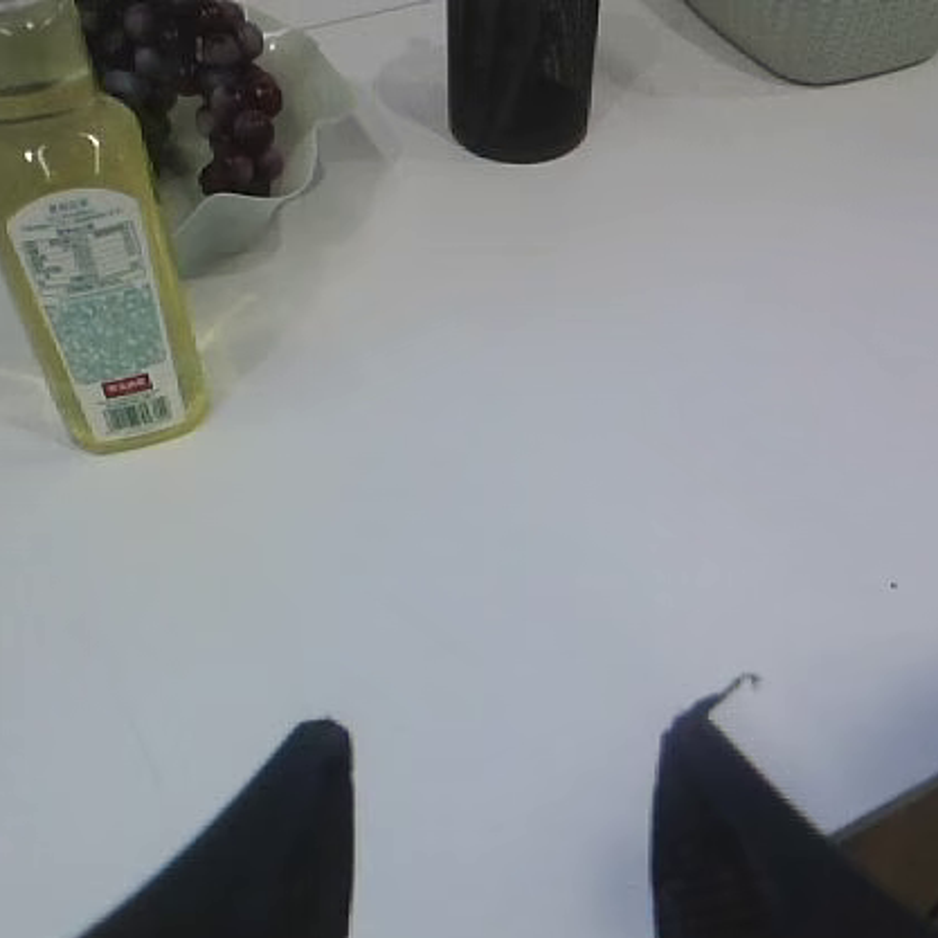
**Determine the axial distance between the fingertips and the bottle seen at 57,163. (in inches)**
11.2 inches

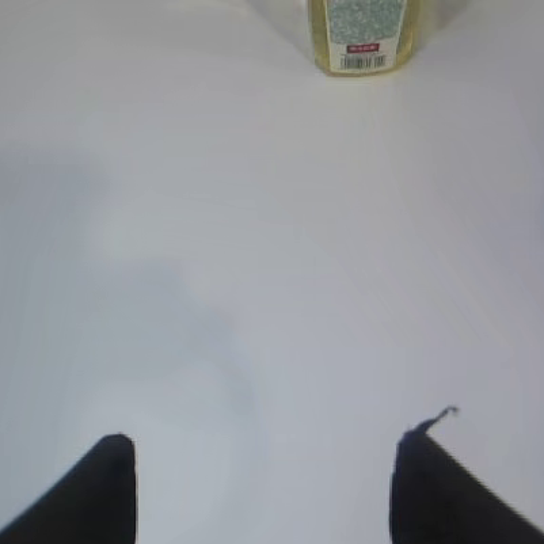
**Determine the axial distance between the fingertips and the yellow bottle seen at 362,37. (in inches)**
11.5 inches

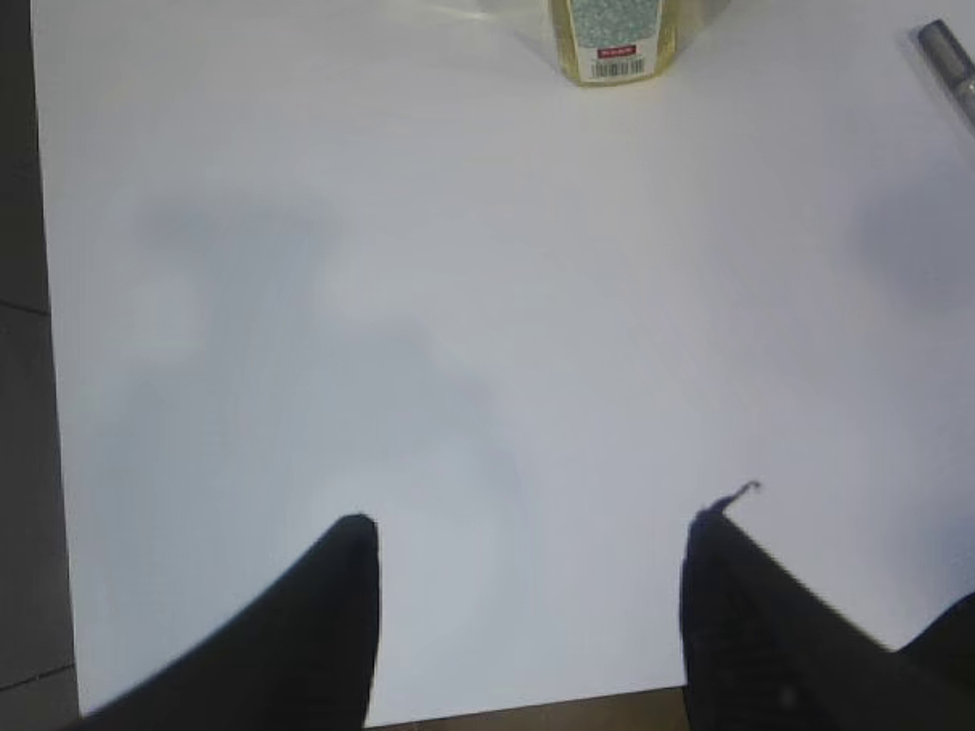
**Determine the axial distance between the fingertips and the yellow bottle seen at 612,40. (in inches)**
11.6 inches

